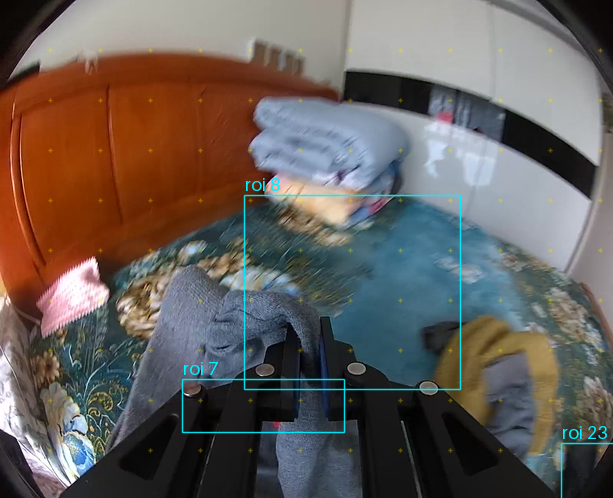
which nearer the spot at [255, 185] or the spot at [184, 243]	The spot at [184, 243].
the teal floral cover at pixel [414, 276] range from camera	25.1 inches.
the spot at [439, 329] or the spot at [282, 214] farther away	The spot at [282, 214].
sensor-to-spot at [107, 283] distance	18.1 inches.
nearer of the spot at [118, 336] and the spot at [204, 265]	The spot at [118, 336].
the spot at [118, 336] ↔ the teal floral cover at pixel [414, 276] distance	30.1 inches.
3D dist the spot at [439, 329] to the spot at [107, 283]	32.2 inches.
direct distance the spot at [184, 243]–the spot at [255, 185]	15.4 inches.
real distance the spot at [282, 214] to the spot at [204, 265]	15.8 inches.
